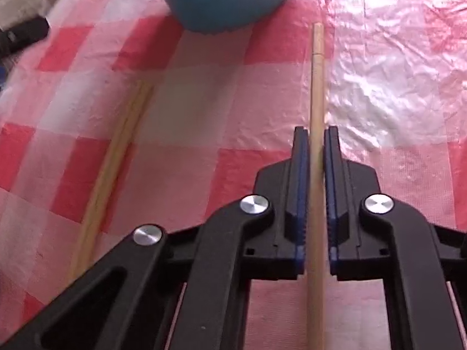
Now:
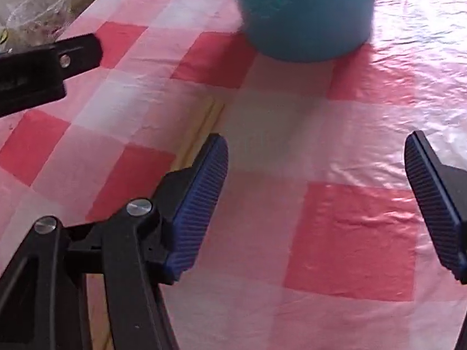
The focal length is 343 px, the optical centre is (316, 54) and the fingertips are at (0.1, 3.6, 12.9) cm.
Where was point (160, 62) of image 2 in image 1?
[103, 55]
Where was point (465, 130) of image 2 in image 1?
[385, 79]
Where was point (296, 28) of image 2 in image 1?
[207, 0]
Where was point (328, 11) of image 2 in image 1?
out of view
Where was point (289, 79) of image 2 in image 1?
[209, 51]
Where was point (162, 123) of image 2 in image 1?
[103, 113]
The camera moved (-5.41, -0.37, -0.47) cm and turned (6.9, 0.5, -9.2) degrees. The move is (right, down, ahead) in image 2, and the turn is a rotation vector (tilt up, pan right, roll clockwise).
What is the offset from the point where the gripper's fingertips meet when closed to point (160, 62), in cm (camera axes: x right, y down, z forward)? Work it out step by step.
Same point in image 1: (103, 55)
Lens distortion: too large to triangulate
Estimated depth ≈ 23.5 cm
Right of the camera ≈ -11.6 cm
Down from the camera ≈ 0.5 cm
Offset = (right, down, depth) - fingertips = (-11.6, 0.5, 23.5) - (0.1, 3.6, 12.9) = (-11.7, -3.1, 10.6) cm
Between the fingers? no
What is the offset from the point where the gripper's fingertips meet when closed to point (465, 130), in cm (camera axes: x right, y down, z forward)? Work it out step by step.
Same point in image 1: (385, 79)
Lens distortion: too large to triangulate
Estimated depth ≈ 17.8 cm
Right of the camera ≈ 8.4 cm
Down from the camera ≈ 4.3 cm
Offset = (right, down, depth) - fingertips = (8.4, 4.3, 17.8) - (0.1, 3.6, 12.9) = (8.3, 0.7, 4.9) cm
Between the fingers? no
